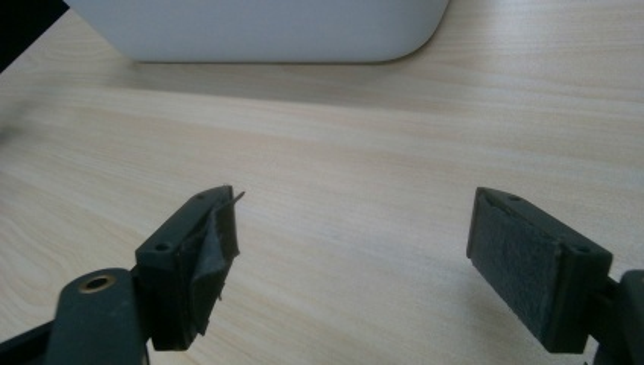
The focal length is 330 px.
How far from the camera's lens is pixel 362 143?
17.3cm

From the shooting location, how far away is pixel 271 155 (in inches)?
7.46

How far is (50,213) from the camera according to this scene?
231 mm

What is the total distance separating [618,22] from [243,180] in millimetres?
204

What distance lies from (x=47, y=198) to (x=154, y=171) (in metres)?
0.096

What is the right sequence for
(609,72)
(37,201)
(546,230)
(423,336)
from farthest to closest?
(37,201) > (609,72) > (423,336) > (546,230)

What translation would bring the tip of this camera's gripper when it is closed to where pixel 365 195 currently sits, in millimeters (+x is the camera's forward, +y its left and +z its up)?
(44, -12, 0)

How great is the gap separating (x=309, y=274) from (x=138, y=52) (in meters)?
0.255

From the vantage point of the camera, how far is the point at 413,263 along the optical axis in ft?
0.439

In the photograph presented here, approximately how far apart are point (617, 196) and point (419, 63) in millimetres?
112

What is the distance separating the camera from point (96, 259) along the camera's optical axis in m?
0.193

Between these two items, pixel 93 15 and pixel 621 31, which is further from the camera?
pixel 93 15

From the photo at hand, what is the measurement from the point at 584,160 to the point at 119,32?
323 millimetres

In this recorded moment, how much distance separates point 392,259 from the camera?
13.7 centimetres

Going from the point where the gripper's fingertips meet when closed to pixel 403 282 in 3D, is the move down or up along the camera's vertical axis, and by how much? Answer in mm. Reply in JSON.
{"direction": "down", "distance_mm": 33}

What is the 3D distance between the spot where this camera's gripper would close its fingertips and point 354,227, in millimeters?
41

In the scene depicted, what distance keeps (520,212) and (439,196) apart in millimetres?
67

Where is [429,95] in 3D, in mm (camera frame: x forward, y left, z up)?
(174, -57, 46)

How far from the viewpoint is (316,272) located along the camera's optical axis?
14.5 centimetres

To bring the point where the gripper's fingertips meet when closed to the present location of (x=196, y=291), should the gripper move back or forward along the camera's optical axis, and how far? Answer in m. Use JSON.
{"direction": "back", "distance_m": 0.042}

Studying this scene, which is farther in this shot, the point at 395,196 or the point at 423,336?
the point at 395,196

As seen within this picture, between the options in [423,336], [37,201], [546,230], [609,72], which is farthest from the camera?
[37,201]

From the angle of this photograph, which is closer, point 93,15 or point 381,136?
point 381,136

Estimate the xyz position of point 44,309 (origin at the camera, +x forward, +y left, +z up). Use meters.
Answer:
(0.187, 0.157, -0.072)

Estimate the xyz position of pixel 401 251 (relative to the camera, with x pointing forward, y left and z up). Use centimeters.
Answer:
(13.8, -3.3, -2.9)

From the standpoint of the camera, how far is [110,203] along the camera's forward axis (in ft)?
0.706

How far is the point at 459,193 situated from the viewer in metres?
0.142
